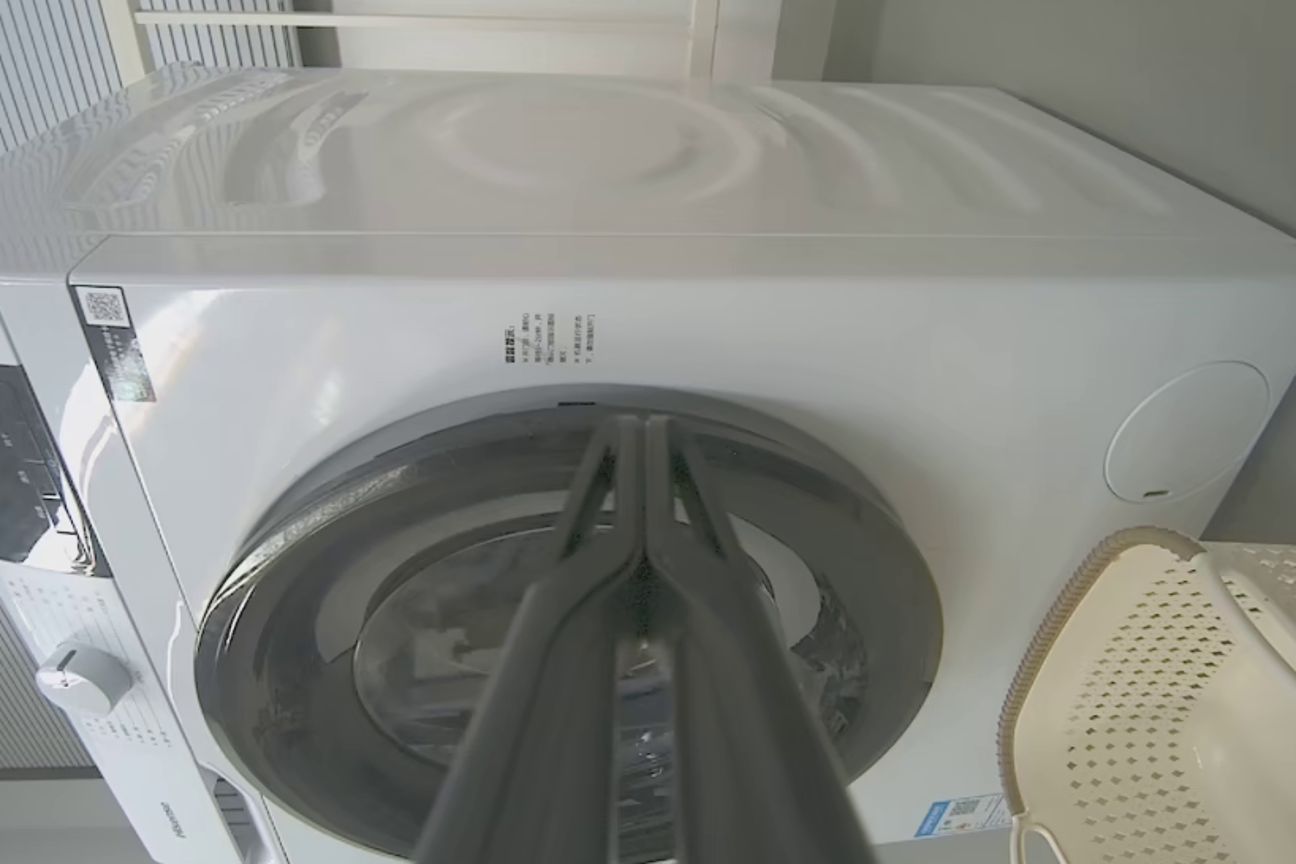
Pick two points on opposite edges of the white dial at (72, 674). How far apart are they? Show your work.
Real size ≈ 5.3 cm
Edges: (47, 662), (120, 698)
Apparent size = sqrt((120 - 47)^2 + (698 - 662)^2) = 81 px
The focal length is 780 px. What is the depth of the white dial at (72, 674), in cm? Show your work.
Distance from the camera = focal length * real size / apparent size = 780 * 5.3 / 81 = 51.0 cm
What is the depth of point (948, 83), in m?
0.941
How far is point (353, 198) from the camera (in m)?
0.463
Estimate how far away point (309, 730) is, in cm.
52.9
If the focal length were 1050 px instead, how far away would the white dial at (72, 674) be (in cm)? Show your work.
Distance from the camera = focal length * real size / apparent size = 1050 * 5.3 / 81 = 68.7 cm
